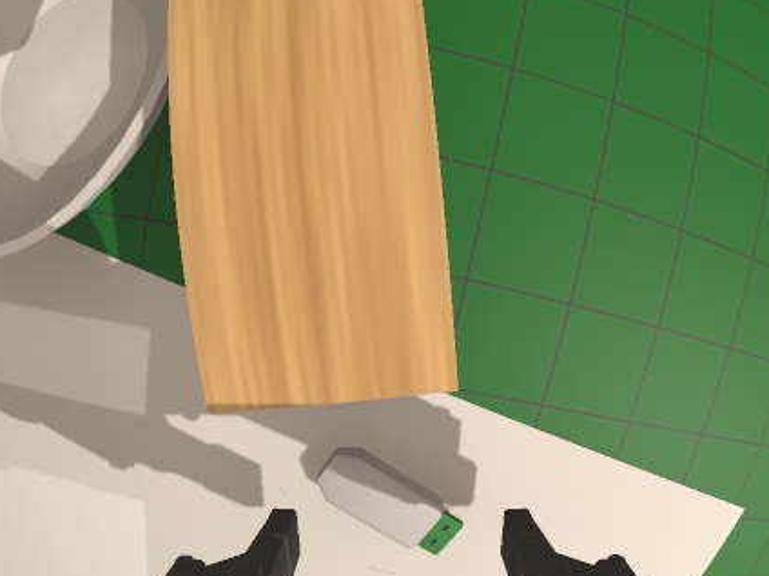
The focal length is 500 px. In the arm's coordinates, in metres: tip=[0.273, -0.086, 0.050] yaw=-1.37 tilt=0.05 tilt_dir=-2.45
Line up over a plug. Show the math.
Plug: pixel (387, 500)
Going straight down, the gripper lands at: (399, 521)
Error right in the image: about -0.004 m
Error up in the image: about 0.007 m
Image right, in the arm's axes = (cos(yaw), sin(yaw)) = (cos(-1.37), sin(-1.37)) = (0.199, -0.980)
Image up, in the arm's axes = (-sin(yaw), cos(yaw)) = (0.980, 0.199)
Move = error right * image right + error up * image up = -0.004 * (0.199, -0.980) + 0.007 * (0.980, 0.199) = (0.006, 0.005) m
Goal = tip + move = (0.273, -0.086) + (0.006, 0.005) = (0.279, -0.081) m
Length of the move = sqrt(0.006^2 + 0.005^2) = 0.008 m
Lined up already (within 0.02 m)? 0.008 < 0.02, so yes
